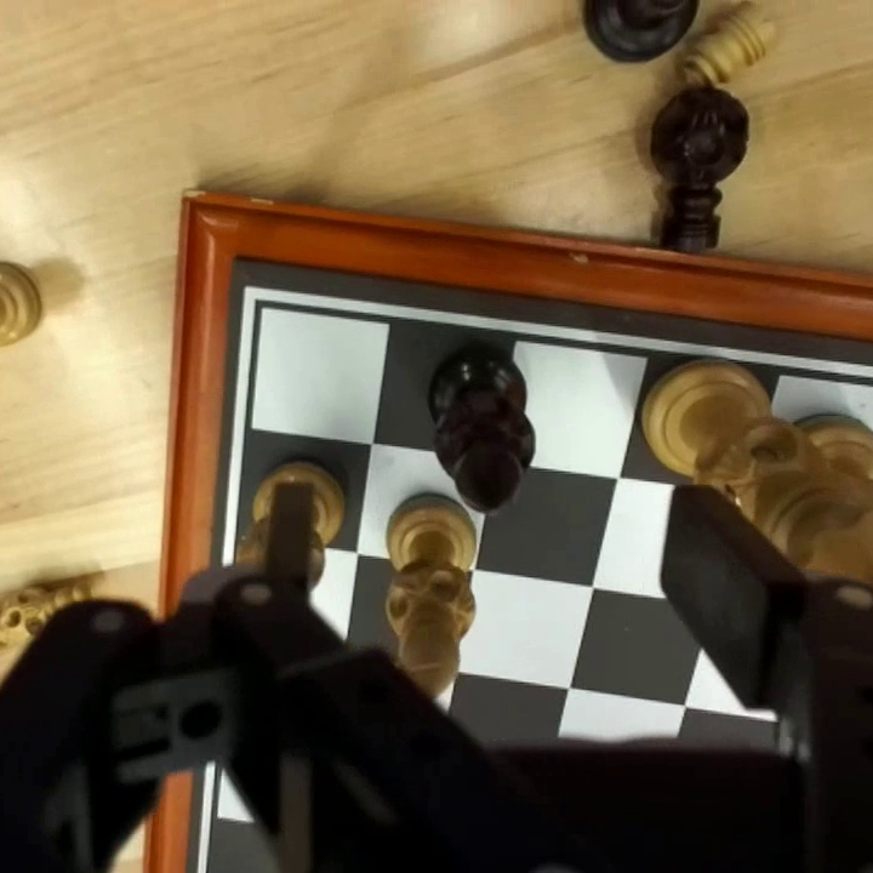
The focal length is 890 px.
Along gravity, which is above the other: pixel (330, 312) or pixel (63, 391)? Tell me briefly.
Pixel (330, 312) is higher.
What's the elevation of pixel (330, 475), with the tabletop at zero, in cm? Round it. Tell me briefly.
Its height is 2 cm.
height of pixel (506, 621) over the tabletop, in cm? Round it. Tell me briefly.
Its height is 2 cm.
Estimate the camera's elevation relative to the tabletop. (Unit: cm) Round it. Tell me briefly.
It's 29 cm up.
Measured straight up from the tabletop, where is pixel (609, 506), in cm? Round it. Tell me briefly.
Its height is 2 cm.
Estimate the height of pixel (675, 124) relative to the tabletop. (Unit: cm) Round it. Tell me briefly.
It's 2 cm up.
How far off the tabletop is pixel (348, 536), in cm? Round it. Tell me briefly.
Its height is 2 cm.
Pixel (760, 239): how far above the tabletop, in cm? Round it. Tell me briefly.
It's 0 cm up.
